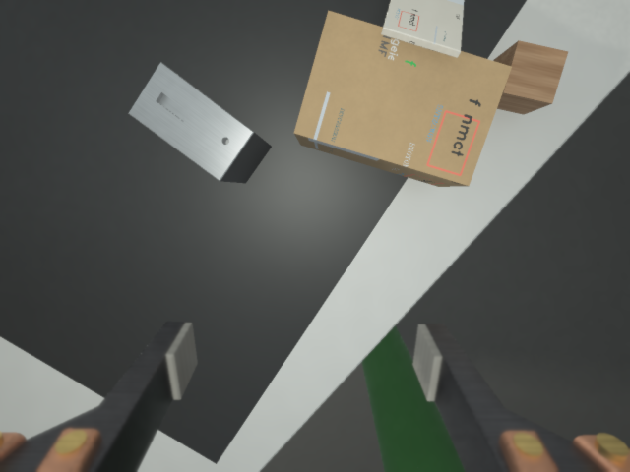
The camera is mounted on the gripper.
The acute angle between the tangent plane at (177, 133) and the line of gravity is 90 degrees.
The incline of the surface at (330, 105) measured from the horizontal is 0 degrees.
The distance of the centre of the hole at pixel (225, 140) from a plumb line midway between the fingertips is 9.1 cm.
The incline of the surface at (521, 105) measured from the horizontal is 90 degrees.
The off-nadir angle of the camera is 8 degrees.
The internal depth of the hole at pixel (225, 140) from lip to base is 0.8 cm.
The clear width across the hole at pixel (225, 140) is 0.4 cm.
